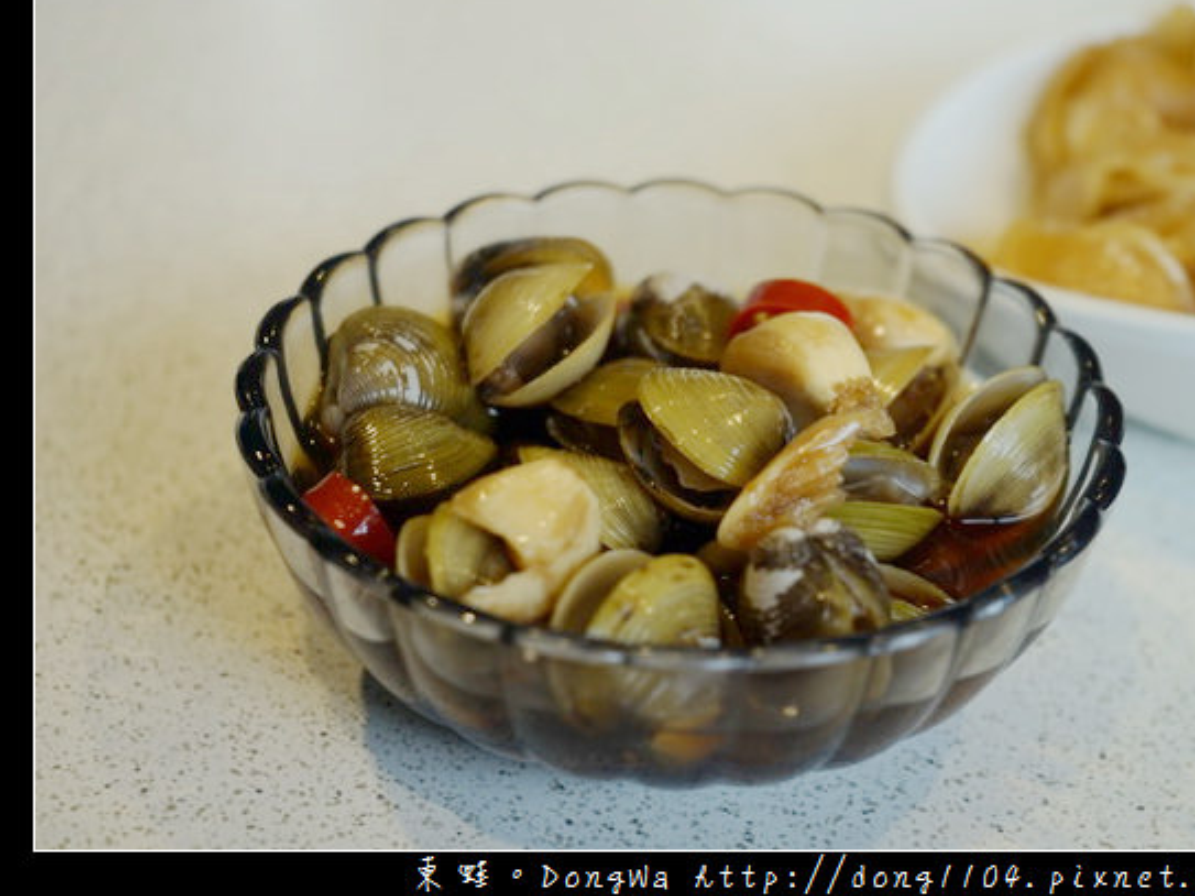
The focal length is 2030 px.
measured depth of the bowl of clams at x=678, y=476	12.4 inches.
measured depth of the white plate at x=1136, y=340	15.4 inches.
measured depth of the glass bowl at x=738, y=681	11.0 inches.
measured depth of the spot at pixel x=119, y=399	15.7 inches.
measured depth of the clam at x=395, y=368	12.7 inches.
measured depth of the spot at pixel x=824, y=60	23.0 inches.
